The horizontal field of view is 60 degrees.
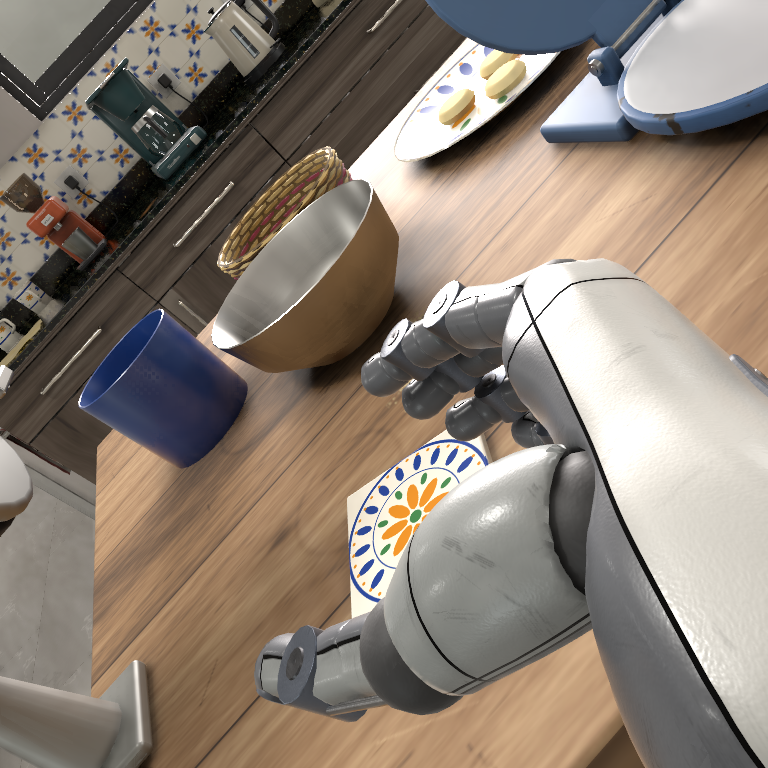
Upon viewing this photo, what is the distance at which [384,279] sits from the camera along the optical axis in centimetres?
51.9

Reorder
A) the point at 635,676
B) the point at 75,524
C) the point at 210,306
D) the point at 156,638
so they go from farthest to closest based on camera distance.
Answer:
the point at 75,524 → the point at 210,306 → the point at 156,638 → the point at 635,676

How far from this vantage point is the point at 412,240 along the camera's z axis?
24.56 inches

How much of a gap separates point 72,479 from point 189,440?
2.36 m

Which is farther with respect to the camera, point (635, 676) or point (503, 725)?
point (503, 725)

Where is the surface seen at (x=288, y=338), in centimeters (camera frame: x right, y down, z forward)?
(-7.2, -3.5, 50.5)

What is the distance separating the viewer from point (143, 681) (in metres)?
0.45

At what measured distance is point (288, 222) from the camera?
2.291 feet

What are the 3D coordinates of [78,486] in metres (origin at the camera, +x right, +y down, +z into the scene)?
(-1.247, 0.419, 2.715)

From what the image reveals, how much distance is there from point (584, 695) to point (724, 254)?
0.744ft

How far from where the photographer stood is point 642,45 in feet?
1.58

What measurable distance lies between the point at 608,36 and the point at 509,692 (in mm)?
458

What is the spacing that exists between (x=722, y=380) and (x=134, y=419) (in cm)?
58.1

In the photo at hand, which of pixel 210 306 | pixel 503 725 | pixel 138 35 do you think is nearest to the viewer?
pixel 503 725

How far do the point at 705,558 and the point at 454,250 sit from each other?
495mm

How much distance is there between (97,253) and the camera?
2.15 m

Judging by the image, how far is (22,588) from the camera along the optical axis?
11.652ft

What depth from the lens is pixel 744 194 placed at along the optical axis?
357 mm

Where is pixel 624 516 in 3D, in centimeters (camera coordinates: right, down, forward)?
(3.0, 1.7, 8.3)

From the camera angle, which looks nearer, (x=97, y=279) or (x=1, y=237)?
(x=97, y=279)

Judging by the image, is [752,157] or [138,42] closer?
[752,157]

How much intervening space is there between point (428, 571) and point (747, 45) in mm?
415

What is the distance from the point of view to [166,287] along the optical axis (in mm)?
2030
